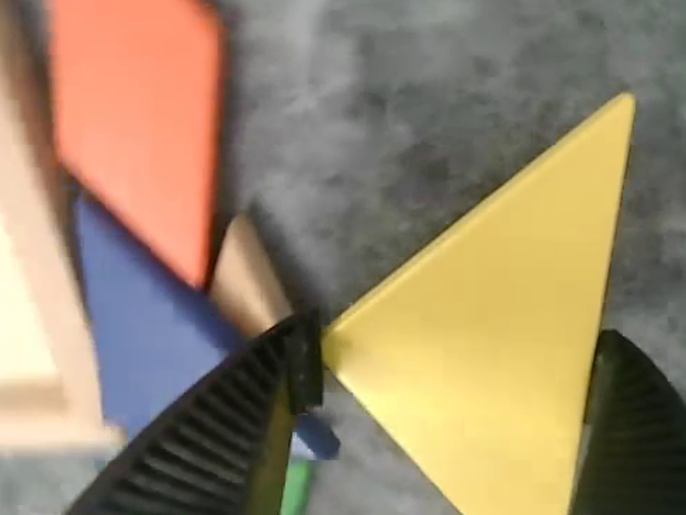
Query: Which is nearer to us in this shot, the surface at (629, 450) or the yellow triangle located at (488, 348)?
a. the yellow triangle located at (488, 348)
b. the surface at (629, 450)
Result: b
